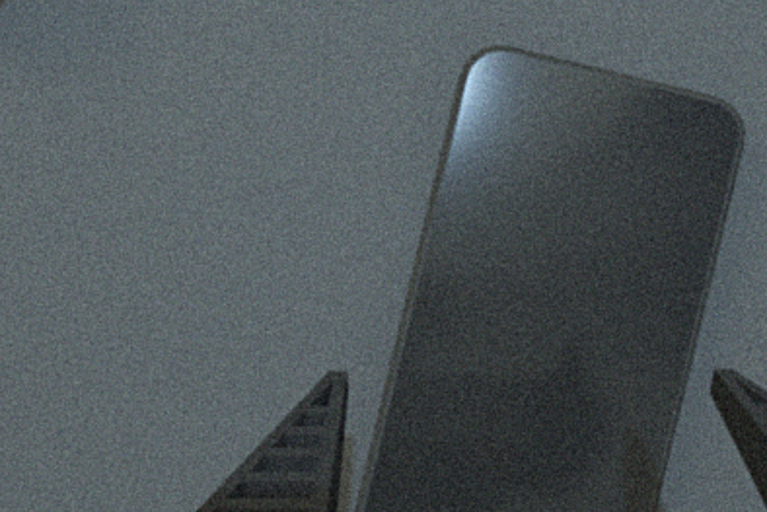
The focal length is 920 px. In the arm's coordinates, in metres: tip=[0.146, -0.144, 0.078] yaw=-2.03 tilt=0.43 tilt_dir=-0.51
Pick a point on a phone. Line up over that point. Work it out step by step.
Phone: at (544, 341)
Going straight down, the gripper lands at: (490, 361)
Offset right in the image ≈ 0.013 m
Offset up in the image ≈ 0.004 m
Image right, in the arm's axes = (cos(yaw), sin(yaw)) = (cos(-2.03), sin(-2.03)) = (-0.443, -0.896)
Image up, in the arm's axes = (-sin(yaw), cos(yaw)) = (0.896, -0.443)
Move = offset right × image right + offset up × image up = 0.013 × (-0.443, -0.896) + 0.004 × (0.896, -0.443) = (-0.002, -0.013) m
Target = tip + move = (0.146, -0.144) + (-0.002, -0.013) = (0.144, -0.157) m
Length of the move = √((-0.002)² + (-0.013)²) = 0.013 m
Lined up before the move (within 0.02 m)? 0.013 < 0.02, so yes
